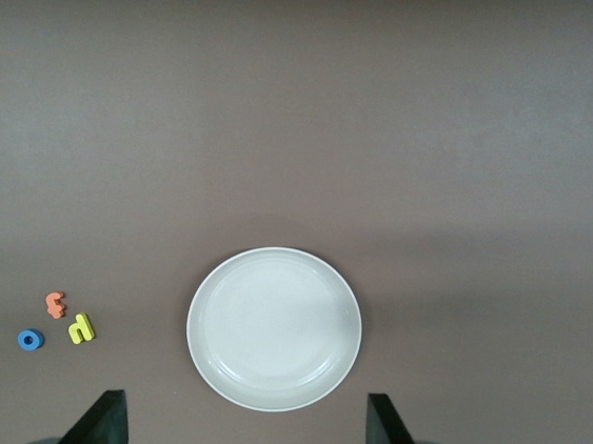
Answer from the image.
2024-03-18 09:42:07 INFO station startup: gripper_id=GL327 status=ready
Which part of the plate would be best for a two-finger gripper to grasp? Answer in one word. Rim
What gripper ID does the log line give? The ID is GL327.
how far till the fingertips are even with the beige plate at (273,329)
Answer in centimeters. 31.2 cm more.
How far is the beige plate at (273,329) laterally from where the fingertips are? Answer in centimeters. Close to 0.9 cm right.
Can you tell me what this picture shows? A round white plate and three small colorful letter-shaped pieces lie on a plain grayish-brown surface, with two dark gripper fingers at the bottom edge.
